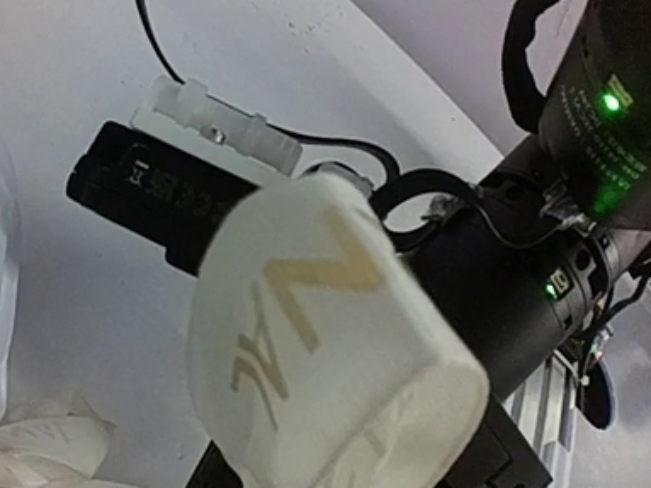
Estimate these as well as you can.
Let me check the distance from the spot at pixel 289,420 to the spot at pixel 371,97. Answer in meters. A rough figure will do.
Best guess: 0.47 m.
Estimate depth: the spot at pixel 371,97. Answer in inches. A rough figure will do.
20 in, roughly.
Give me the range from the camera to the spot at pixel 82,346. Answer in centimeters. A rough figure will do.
Maybe 23 cm.
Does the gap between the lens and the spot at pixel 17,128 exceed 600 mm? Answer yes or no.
no
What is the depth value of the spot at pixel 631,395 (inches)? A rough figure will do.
Close to 21 in.
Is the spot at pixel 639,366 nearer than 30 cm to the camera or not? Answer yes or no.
no
